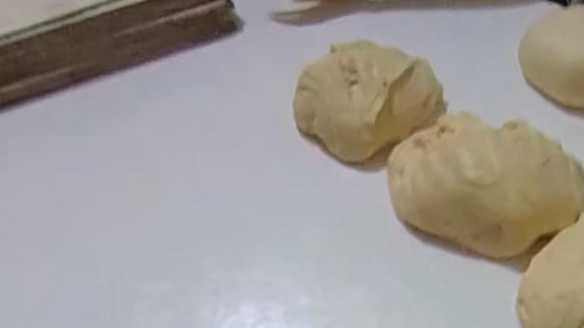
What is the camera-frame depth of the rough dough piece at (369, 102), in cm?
75.5
